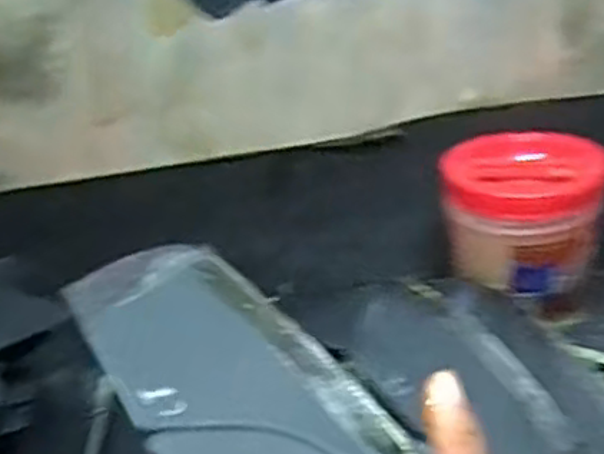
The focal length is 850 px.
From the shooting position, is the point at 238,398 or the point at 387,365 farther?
the point at 387,365

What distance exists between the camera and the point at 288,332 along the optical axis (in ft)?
1.137

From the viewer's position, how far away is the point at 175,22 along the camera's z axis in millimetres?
661

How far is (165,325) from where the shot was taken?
34.5 centimetres

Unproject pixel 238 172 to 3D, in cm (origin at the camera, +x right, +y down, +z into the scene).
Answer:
(-5.1, -4.3, 71.4)

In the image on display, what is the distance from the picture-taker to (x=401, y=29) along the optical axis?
678mm

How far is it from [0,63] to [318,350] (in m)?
0.426

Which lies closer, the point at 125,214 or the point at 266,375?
the point at 266,375

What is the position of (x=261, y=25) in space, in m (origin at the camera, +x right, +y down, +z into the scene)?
(-0.030, -0.150, 0.666)

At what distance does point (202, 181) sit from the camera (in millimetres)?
717

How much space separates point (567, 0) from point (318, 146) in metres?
0.227

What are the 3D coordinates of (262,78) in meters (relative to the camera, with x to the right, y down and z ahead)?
(-0.030, -0.114, 0.683)

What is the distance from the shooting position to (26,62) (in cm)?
67.1

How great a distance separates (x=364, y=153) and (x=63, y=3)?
0.255 meters

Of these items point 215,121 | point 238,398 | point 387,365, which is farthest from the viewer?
point 215,121

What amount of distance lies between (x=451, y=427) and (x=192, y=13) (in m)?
0.473

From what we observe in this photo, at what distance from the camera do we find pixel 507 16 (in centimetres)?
68.5

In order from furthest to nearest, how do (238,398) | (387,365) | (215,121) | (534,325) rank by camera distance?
1. (215,121)
2. (534,325)
3. (387,365)
4. (238,398)

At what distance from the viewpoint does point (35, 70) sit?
67.5 centimetres

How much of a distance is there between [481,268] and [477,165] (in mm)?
80

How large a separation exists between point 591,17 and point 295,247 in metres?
0.303

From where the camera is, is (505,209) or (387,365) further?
(505,209)

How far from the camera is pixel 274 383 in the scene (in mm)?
327
